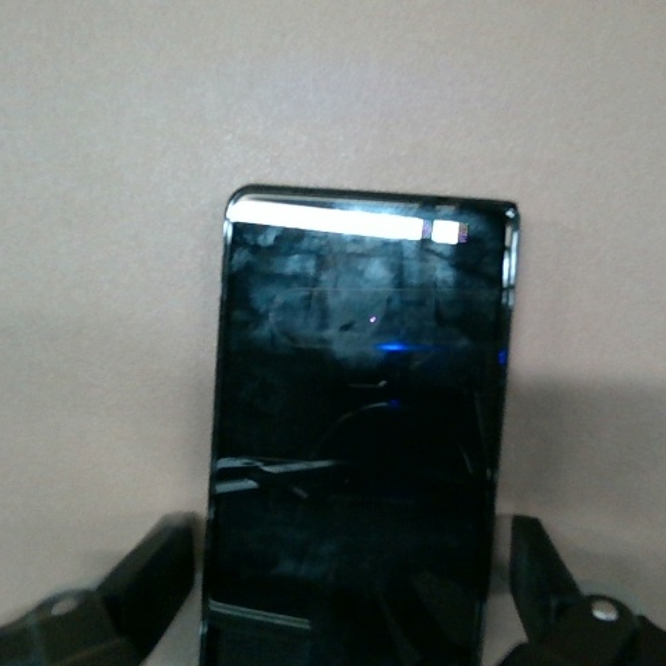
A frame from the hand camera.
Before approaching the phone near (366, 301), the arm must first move 0.005 m to the right and 0.071 m up.
